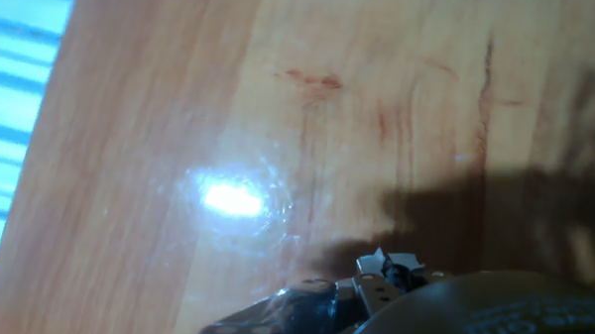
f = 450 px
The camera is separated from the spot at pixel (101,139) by 15.9 inches.
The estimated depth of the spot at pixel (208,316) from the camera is 15.4 inches.
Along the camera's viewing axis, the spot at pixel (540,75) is 16.1 inches out.
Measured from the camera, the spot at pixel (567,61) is 16.2 inches away.
